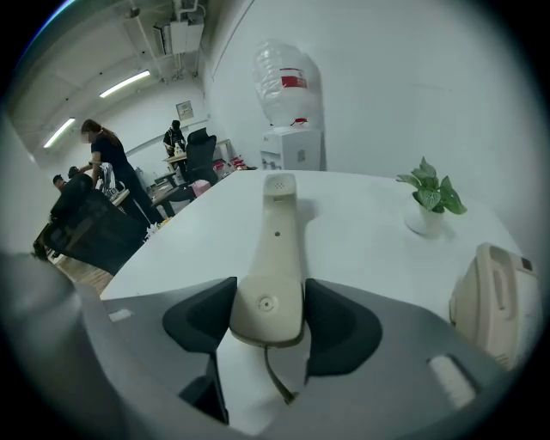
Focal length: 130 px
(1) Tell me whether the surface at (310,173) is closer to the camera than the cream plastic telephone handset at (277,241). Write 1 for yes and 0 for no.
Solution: 0
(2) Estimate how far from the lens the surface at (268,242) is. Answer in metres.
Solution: 0.114
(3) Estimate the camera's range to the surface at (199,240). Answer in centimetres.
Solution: 18.1
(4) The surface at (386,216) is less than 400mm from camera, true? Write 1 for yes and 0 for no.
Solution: 1
